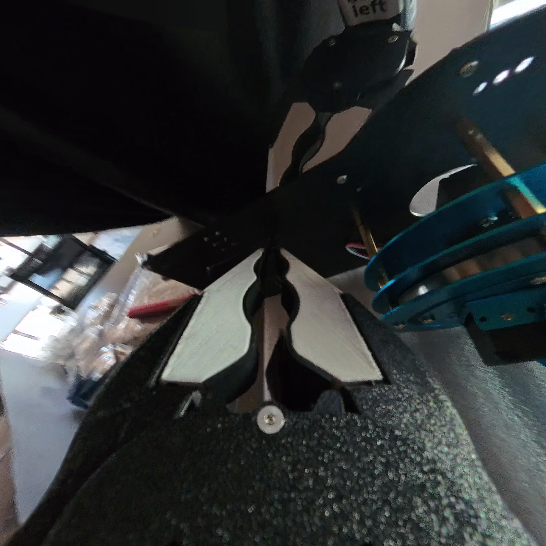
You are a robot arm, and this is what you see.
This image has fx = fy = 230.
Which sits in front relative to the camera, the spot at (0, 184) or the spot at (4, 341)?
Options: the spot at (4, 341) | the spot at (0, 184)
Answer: the spot at (0, 184)
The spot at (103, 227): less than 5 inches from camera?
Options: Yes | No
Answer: No
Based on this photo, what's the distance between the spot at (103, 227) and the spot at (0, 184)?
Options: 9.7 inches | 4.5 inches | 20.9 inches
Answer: 4.5 inches
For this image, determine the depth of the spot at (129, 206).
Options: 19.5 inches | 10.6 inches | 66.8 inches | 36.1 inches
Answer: 10.6 inches
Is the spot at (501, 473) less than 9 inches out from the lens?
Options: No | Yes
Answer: Yes
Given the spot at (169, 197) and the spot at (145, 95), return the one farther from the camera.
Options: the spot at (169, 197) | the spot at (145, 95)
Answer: the spot at (169, 197)
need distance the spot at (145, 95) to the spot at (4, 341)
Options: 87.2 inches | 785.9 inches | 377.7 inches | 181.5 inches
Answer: 87.2 inches
